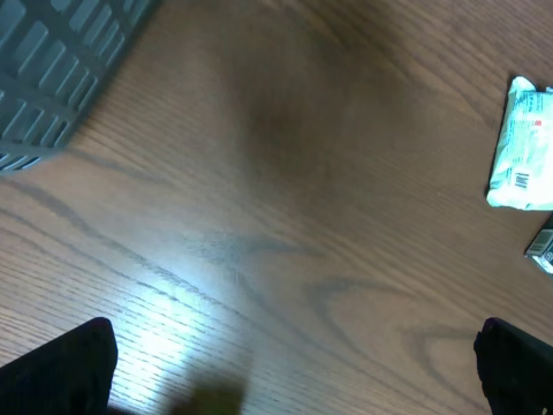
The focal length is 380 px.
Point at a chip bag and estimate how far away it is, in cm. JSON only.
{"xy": [532, 185], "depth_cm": 34.3}
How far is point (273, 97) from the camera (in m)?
0.333
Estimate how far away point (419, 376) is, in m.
0.359
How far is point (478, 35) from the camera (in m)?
0.362
